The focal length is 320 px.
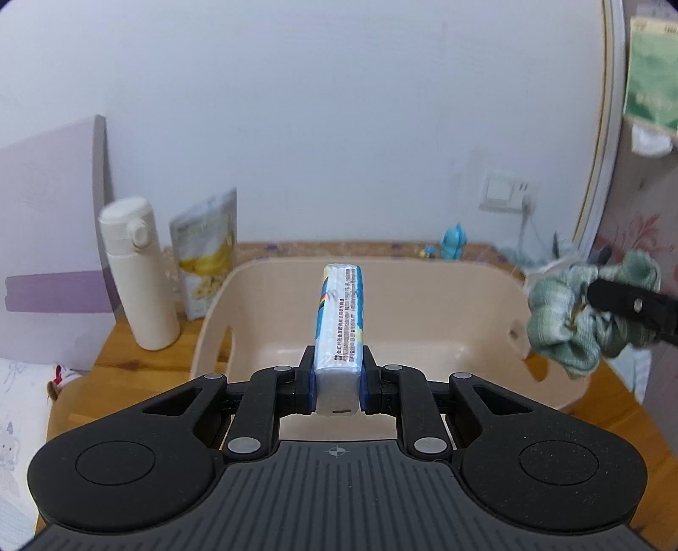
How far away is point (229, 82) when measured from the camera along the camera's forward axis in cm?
45.6

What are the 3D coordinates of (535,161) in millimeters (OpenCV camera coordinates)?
(482, -284, 623)

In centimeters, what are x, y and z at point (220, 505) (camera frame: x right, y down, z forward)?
(-2.0, 4.0, 4.2)

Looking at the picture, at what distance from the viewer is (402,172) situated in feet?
1.963

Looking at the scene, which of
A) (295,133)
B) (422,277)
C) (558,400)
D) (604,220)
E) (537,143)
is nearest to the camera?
(558,400)

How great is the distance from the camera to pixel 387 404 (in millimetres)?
97

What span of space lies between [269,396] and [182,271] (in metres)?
0.335

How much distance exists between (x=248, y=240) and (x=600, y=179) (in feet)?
3.121

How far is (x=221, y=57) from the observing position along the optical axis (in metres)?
0.428

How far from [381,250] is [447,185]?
205mm

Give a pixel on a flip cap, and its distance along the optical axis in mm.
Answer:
(126, 227), 263 mm

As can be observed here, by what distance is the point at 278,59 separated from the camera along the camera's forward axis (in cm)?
45.1

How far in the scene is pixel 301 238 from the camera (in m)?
0.638

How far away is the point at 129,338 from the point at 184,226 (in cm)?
17.7

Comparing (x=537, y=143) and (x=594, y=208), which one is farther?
(x=594, y=208)

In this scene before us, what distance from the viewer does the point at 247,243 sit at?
615 mm

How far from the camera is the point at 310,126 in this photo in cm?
52.6

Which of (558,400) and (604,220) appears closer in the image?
(558,400)

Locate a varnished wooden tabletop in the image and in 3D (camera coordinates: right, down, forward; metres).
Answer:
(123,352), at (-0.278, 0.096, 0.336)
